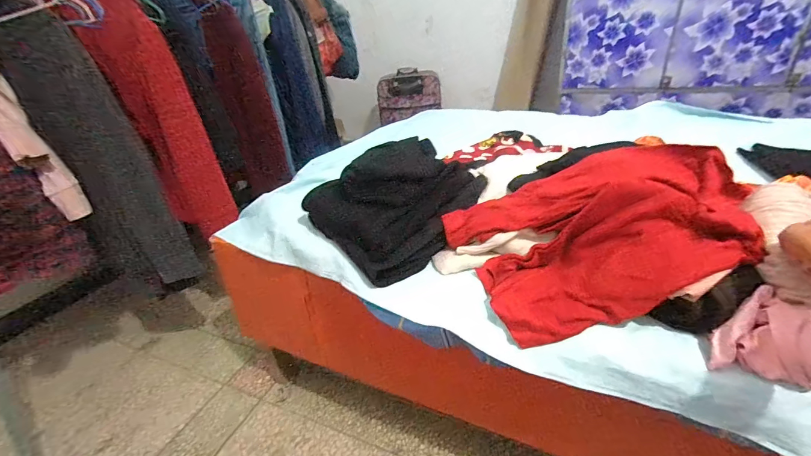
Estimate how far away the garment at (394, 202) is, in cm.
75.9
